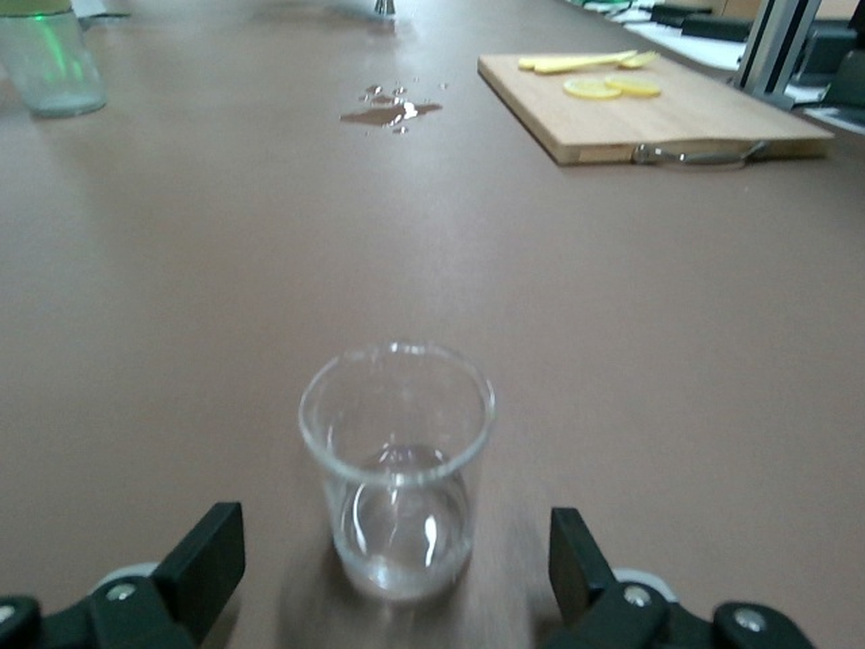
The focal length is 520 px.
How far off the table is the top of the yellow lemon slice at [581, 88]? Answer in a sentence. Measured up from the table, the highest point of the yellow lemon slice at [581, 88] is at 2.2 centimetres.
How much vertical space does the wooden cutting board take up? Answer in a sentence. The wooden cutting board stands 1.8 centimetres high.
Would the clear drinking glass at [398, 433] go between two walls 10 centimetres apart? Yep.
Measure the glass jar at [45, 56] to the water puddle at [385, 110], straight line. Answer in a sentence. Taking depth into account, the glass jar at [45, 56] and the water puddle at [385, 110] are 31.2 centimetres apart.
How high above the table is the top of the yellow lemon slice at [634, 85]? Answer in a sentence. Measured up from the table, the highest point of the yellow lemon slice at [634, 85] is at 2.4 centimetres.
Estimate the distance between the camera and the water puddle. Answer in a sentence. The picture puts the water puddle at a depth of 52.5 centimetres.
